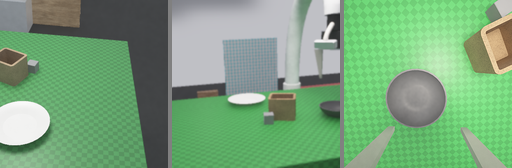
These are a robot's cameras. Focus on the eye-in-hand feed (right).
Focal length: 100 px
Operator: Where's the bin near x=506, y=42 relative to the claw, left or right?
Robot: Right
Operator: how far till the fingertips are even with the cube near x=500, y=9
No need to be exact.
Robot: Approximately 10 centimetres
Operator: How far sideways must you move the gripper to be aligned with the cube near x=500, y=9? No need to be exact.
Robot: 14 centimetres right
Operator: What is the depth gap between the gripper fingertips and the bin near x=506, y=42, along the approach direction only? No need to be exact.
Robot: Approximately 12 centimetres
